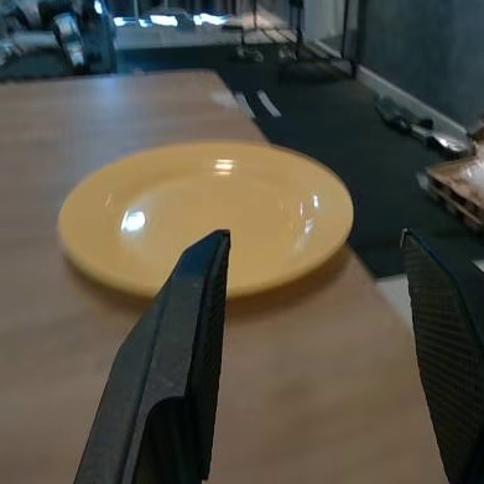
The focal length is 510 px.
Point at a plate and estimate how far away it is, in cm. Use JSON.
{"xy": [206, 214], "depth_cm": 38.6}
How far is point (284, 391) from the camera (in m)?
0.26
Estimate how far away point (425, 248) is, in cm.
9.2
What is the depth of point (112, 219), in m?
0.38
